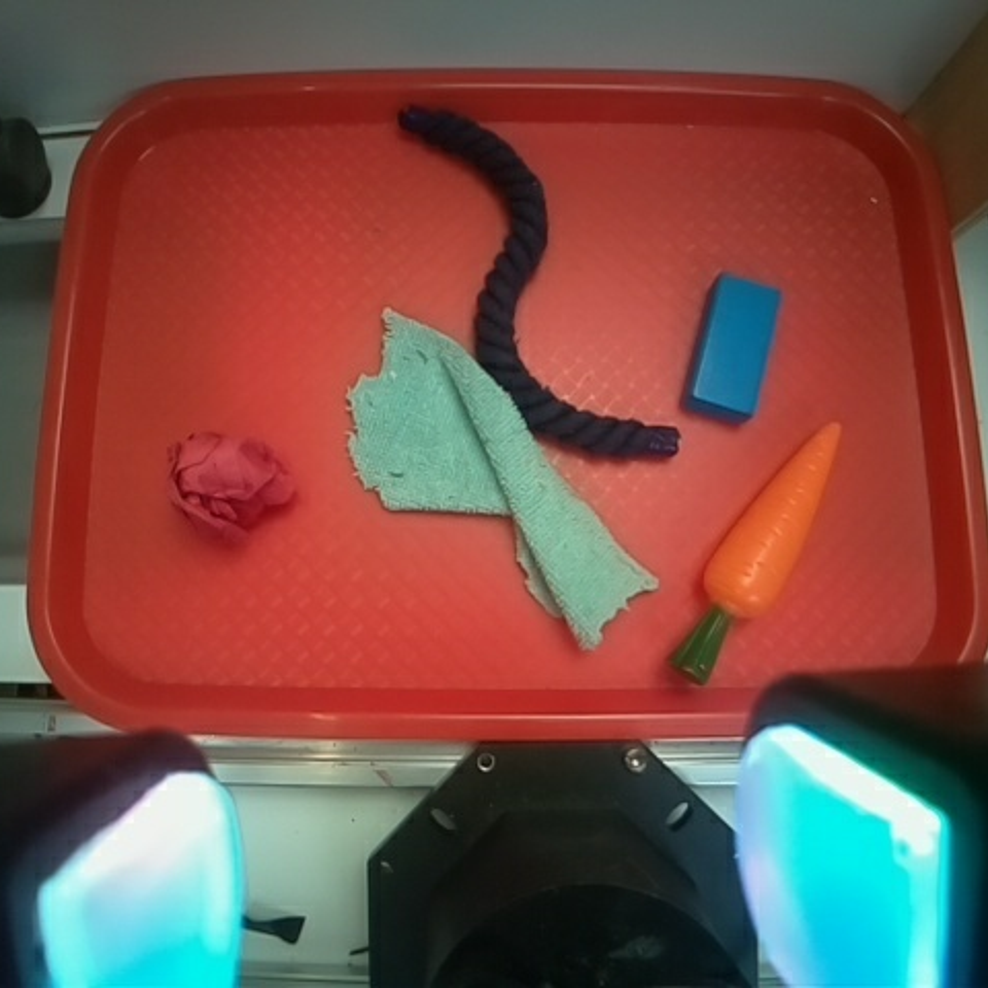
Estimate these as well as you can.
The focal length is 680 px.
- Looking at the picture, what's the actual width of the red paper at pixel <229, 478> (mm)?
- The breadth of the red paper at pixel <229, 478> is about 41 mm.
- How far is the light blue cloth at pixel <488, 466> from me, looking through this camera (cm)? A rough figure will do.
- The estimated depth of the light blue cloth at pixel <488, 466> from the camera is 29 cm.
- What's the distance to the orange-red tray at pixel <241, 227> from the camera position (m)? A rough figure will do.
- The distance between the lens and the orange-red tray at pixel <241, 227> is 0.30 m.
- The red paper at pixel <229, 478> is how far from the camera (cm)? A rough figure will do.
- In this image, the depth of the red paper at pixel <229, 478> is roughly 26 cm.
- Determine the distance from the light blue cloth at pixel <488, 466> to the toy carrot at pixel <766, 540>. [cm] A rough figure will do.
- Taking depth into account, the light blue cloth at pixel <488, 466> and the toy carrot at pixel <766, 540> are 12 cm apart.
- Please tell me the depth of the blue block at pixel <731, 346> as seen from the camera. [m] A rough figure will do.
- The blue block at pixel <731, 346> sits 0.29 m from the camera.
